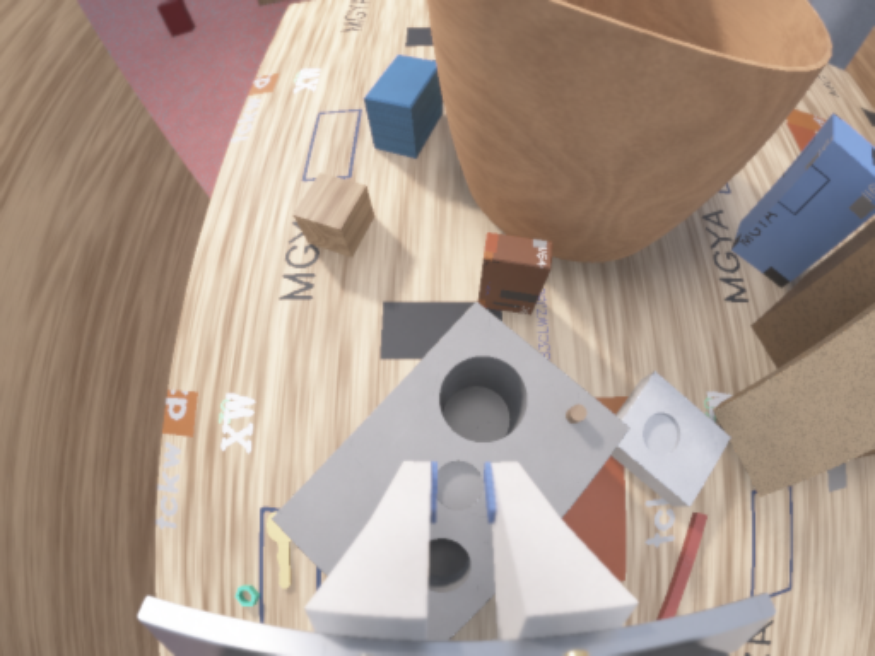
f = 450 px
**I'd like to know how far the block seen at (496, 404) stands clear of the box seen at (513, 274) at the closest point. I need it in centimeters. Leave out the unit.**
2.8

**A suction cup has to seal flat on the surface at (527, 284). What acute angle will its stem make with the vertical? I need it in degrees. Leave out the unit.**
90

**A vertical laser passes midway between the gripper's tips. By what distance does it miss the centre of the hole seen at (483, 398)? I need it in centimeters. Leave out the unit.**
3.5

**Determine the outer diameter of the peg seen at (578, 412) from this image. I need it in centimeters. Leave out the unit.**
0.7

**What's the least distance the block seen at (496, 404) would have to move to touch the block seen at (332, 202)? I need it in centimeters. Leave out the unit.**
10.3

